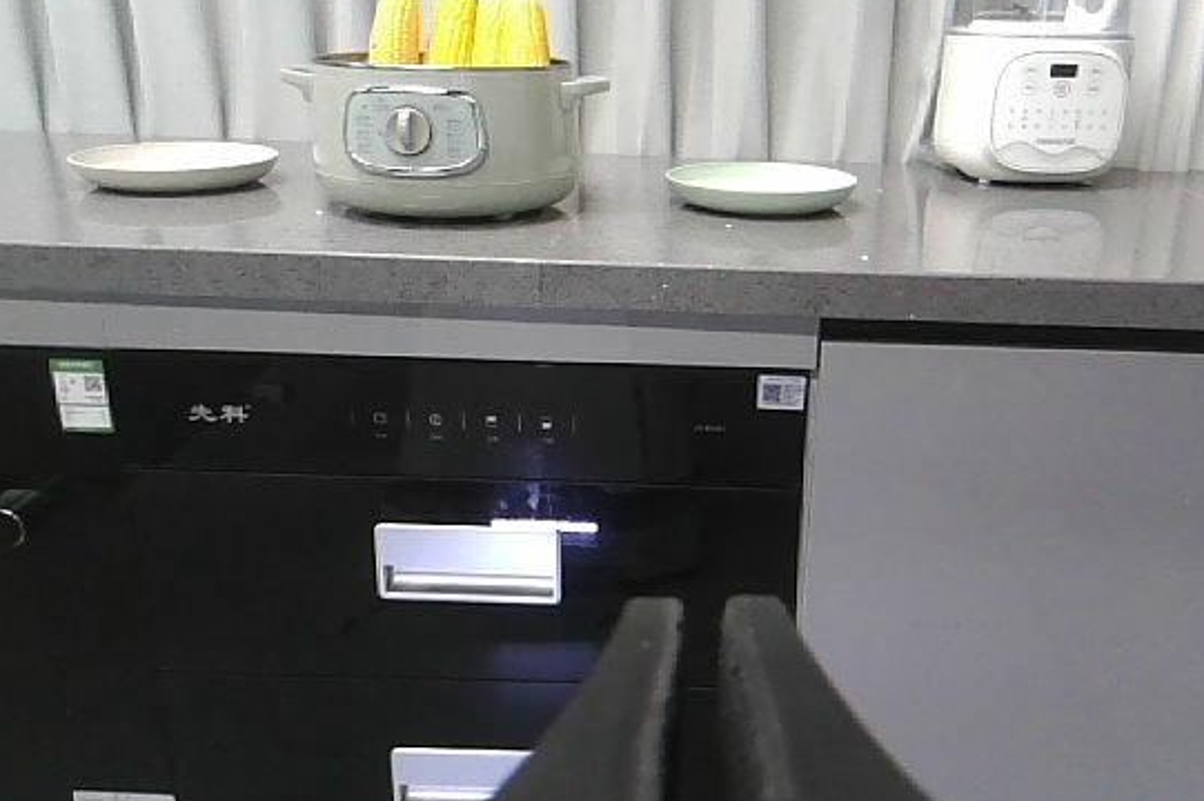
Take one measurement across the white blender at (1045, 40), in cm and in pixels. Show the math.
Actual span ~ 20.1 cm
Edges: (949, 31), (1131, 49)
Apparent span = sqrt((1131 - 949)**2 + (49 - 31)**2) = 183 px
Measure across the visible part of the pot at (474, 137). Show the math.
Actual span ~ 23.1 cm
Edges: (315, 132), (577, 141)
Apparent span = sqrt((577 - 315)**2 + (141 - 132)**2) = 262 px
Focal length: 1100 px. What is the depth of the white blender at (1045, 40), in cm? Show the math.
Distance = focal length * actual span / apparent span = 1100 * 20.1 / 183 = 120.8 cm
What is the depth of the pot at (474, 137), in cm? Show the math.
Distance = focal length * actual span / apparent span = 1100 * 23.1 / 262 = 97.0 cm
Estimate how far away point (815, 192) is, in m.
1.053
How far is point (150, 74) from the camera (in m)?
1.461
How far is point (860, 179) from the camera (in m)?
1.308
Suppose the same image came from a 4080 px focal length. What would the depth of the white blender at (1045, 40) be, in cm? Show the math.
Distance = focal length * actual span / apparent span = 4080 * 20.1 / 183 = 448.1 cm
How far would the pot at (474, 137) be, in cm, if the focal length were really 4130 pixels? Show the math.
Distance = focal length * actual span / apparent span = 4130 * 23.1 / 262 = 364.1 cm
